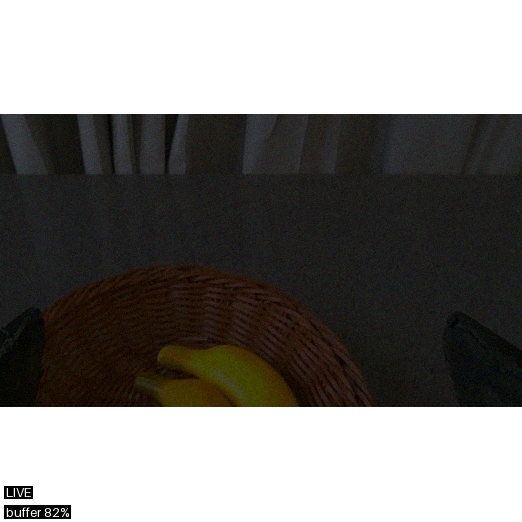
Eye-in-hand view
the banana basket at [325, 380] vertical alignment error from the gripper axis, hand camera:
Down: 0.180 m.
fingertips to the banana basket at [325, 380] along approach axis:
0.142 m.
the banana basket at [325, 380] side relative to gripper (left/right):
Right.
